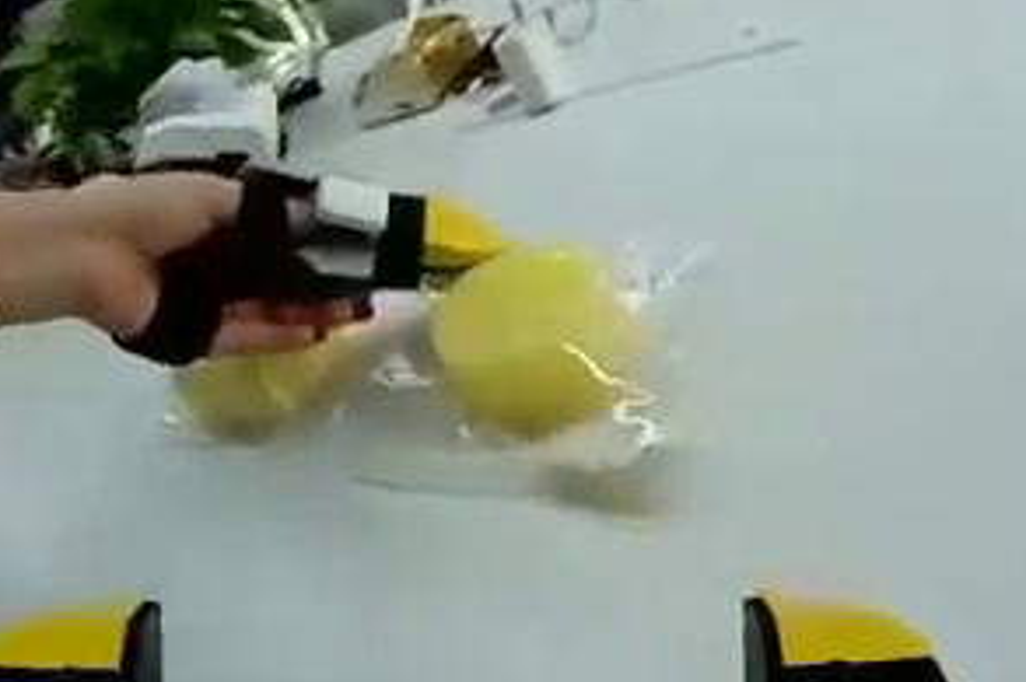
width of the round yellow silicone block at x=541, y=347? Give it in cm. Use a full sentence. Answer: For the round yellow silicone block at x=541, y=347, the width is 7.2 centimetres.
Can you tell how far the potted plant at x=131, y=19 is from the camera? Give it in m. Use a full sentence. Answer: The potted plant at x=131, y=19 appears at a camera distance of 0.764 metres.
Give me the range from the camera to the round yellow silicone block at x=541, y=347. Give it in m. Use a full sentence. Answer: The distance from the camera to the round yellow silicone block at x=541, y=347 is 0.267 metres.
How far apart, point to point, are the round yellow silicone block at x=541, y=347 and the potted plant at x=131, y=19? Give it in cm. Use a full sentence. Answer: The real-world distance between the round yellow silicone block at x=541, y=347 and the potted plant at x=131, y=19 is approximately 72.3 centimetres.
